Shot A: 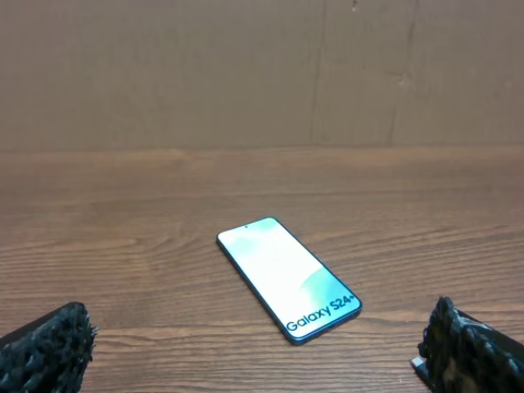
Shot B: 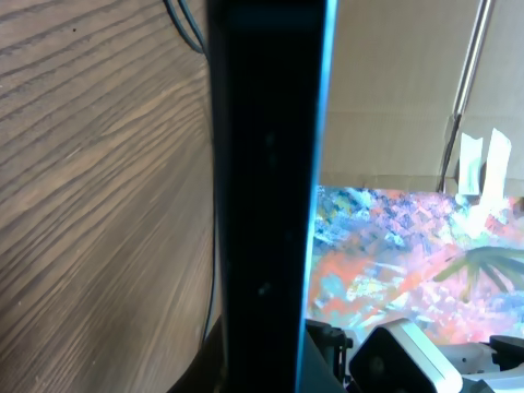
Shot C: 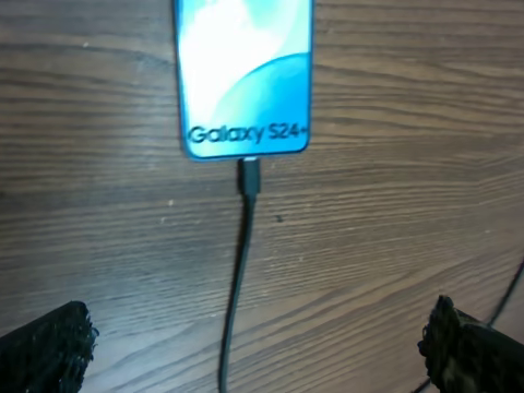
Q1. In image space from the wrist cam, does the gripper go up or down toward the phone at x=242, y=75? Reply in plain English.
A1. In the camera picture, the vertical way to aim at the phone at x=242, y=75 is up.

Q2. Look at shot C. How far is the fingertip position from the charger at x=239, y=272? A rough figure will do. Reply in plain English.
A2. The charger at x=239, y=272 sits 13 cm from the gripper's fingertips.

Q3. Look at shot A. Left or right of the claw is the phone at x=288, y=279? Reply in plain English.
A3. To center on the phone at x=288, y=279, the arm must translate right.

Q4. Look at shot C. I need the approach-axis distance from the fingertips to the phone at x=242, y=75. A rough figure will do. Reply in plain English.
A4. The axial distance from the jaws to the phone at x=242, y=75 is 13 cm.

